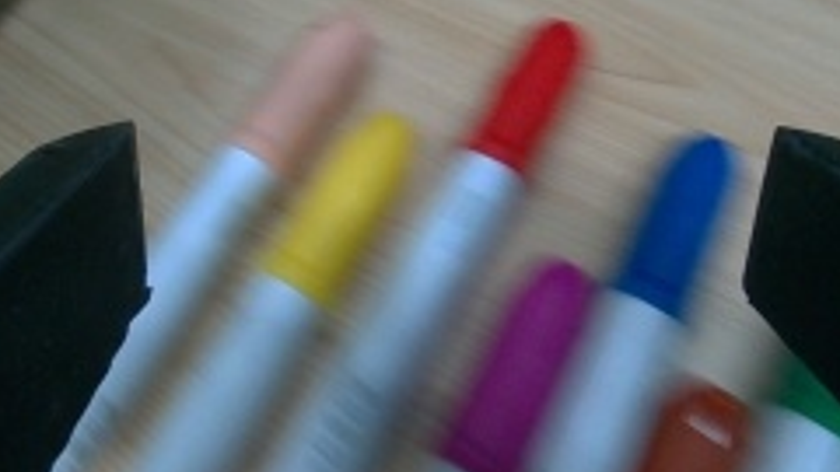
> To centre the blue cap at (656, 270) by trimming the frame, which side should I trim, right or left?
left
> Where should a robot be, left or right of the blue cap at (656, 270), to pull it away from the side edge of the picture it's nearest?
left
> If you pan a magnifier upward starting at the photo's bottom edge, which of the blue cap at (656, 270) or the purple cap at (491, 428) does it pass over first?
the purple cap
